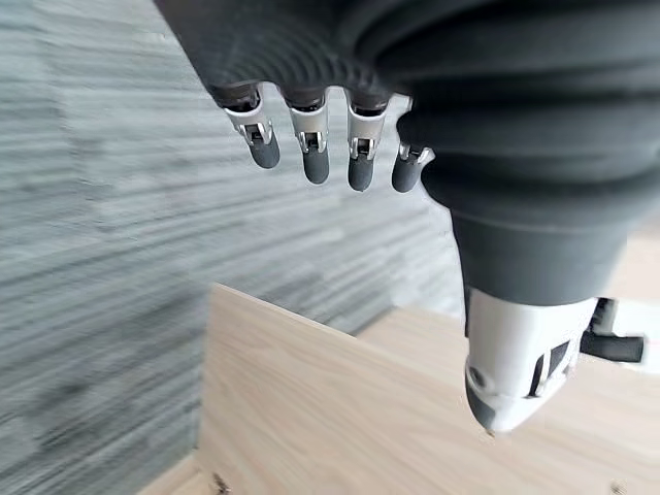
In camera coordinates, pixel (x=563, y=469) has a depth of 0.273m.
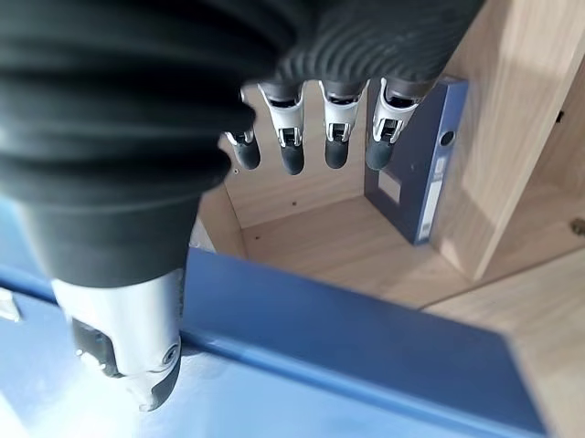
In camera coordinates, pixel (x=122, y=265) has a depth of 0.064m.
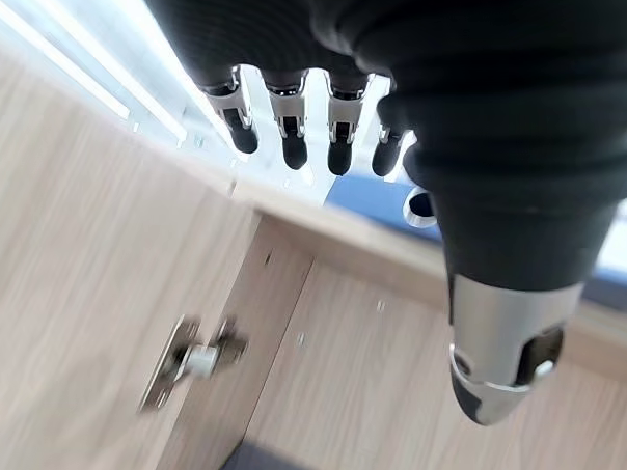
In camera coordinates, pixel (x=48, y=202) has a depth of 0.145m.
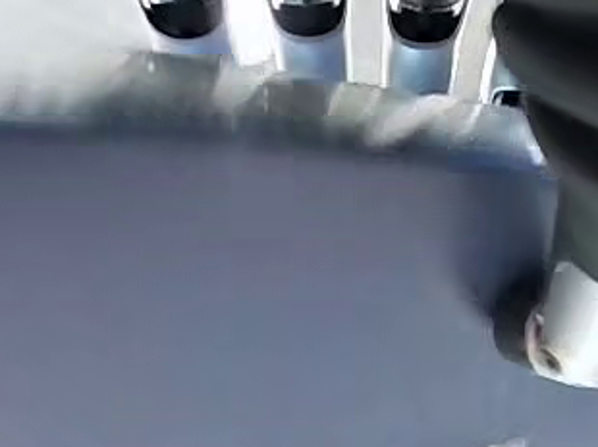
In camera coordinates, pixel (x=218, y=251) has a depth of 0.095m.
